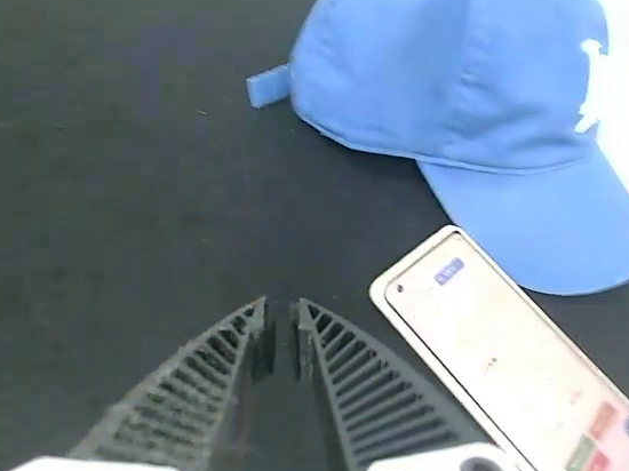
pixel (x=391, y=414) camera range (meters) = 0.09
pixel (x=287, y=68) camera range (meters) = 0.30
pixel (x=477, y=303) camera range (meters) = 0.27
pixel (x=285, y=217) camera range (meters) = 0.26
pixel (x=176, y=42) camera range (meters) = 0.29
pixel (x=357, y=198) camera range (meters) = 0.28
